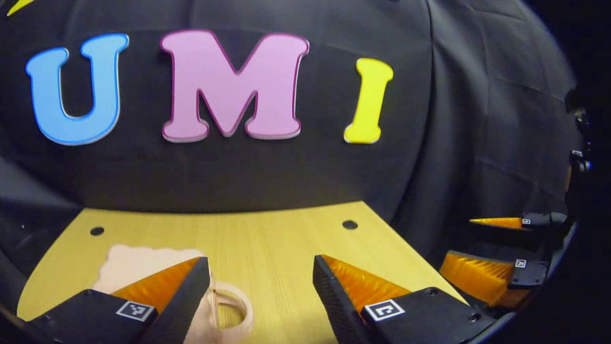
How much larger is the depth of the surface at 412,216 than that of the surface at 307,218?
=> Roughly 150 mm.
What's the depth to the surface at 163,305?
=> Roughly 59 mm.
Roughly how far is the surface at 307,218 from the surface at 418,112 in the actual scene?
=> Roughly 496 mm.
Between the surface at 95,200 and the surface at 201,52, which is at greater depth?
=> The surface at 95,200.
which is nearer, the surface at 418,69 or the surface at 418,112
=> The surface at 418,69.
